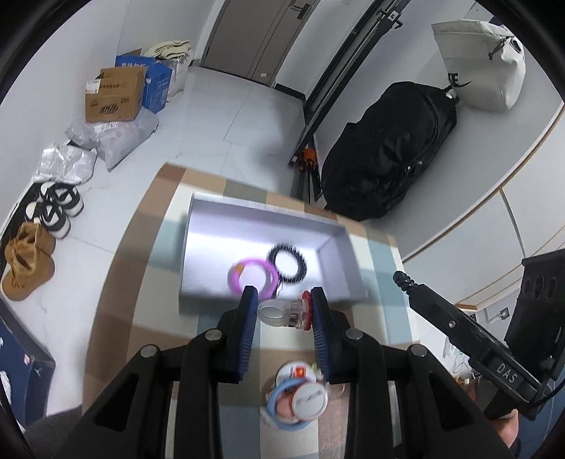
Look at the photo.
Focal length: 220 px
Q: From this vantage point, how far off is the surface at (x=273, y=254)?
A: 26.3 cm
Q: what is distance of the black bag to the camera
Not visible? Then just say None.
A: 42.3 cm
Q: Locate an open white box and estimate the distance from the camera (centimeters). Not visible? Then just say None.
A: (x=219, y=254), 23.6 cm
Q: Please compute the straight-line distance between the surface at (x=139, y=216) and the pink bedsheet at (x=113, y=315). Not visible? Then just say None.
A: None
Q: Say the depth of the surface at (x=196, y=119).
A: 107.8 cm
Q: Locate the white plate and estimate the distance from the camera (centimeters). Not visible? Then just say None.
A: None
